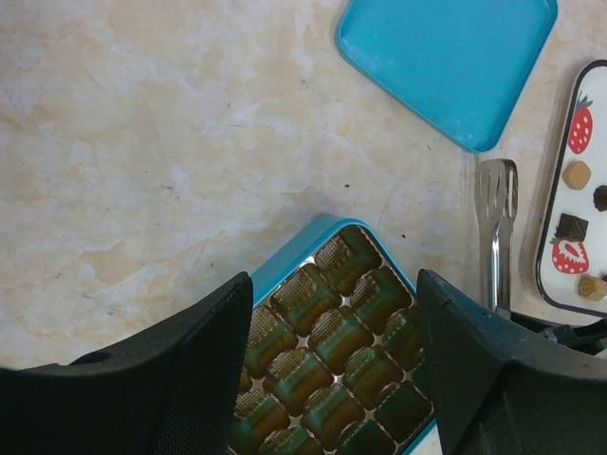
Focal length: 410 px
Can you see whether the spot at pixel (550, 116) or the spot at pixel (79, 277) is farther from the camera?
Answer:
spot at pixel (550, 116)
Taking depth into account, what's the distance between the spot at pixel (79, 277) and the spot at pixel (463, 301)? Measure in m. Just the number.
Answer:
0.279
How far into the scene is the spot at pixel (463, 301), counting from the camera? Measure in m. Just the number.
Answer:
0.108
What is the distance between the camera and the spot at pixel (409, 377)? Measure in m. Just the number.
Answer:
0.329
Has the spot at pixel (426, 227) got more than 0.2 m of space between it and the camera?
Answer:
Yes
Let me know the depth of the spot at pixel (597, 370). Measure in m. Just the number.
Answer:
0.057
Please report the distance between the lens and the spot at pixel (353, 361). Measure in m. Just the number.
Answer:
0.316
